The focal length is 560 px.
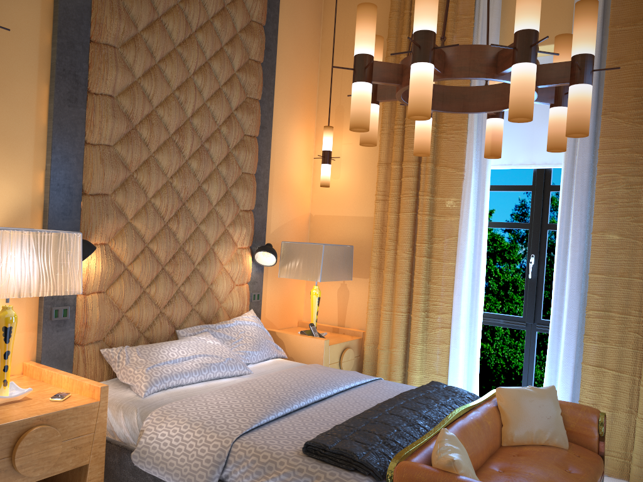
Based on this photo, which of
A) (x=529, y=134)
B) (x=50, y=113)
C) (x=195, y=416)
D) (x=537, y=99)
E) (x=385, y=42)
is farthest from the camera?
(x=385, y=42)

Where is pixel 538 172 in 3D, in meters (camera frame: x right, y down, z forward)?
(1.70, -0.63, 4.35)

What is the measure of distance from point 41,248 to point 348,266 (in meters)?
2.65

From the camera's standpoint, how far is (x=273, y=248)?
4.44 meters

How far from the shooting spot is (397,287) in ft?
14.8

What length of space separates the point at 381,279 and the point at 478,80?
5.71ft

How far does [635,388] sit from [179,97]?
358 centimetres

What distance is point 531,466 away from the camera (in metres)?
2.74

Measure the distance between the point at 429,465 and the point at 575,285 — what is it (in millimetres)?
2087

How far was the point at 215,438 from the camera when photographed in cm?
258

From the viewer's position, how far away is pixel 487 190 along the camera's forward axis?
14.0 feet

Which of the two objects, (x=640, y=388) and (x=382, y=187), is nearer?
(x=640, y=388)

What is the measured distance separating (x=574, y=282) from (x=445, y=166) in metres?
1.28

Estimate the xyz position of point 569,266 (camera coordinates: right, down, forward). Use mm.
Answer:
(1719, 95, 3864)

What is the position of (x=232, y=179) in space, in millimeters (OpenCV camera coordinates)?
(-671, -555, 4204)

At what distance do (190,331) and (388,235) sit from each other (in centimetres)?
175

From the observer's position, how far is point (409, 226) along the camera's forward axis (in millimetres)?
4460

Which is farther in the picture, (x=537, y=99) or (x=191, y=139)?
(x=191, y=139)

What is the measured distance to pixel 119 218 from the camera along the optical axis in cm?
339

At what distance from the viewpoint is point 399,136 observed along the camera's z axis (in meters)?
4.52

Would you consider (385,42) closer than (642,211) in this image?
No

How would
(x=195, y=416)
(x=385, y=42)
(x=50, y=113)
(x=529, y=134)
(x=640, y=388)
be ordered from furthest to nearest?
(x=385, y=42) → (x=529, y=134) → (x=640, y=388) → (x=50, y=113) → (x=195, y=416)

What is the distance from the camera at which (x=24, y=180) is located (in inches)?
118
